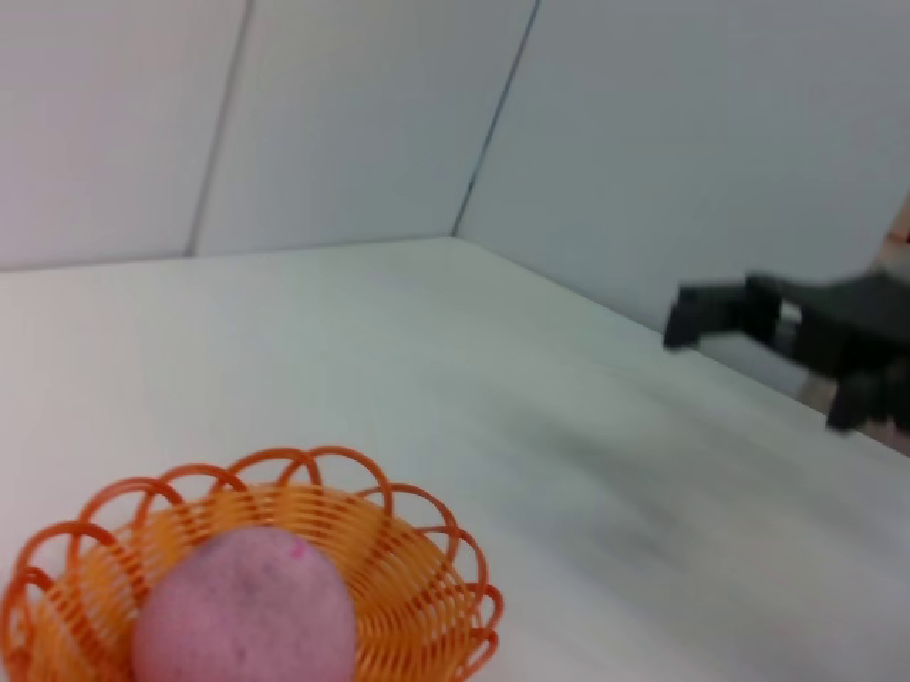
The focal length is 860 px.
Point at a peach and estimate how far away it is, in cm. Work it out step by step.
Pixel: (243, 611)
Opposite edges: (145, 604), (351, 604)
Size in pixels = 351 - 145 = 206 px
Actual size ≈ 5.8 cm
Depth = focal length · actual size / size in pixels = 860 · 5.8 / 206 = 24.2 cm
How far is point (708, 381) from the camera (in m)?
0.765
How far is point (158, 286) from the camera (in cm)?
54.2
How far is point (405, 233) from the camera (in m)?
0.838
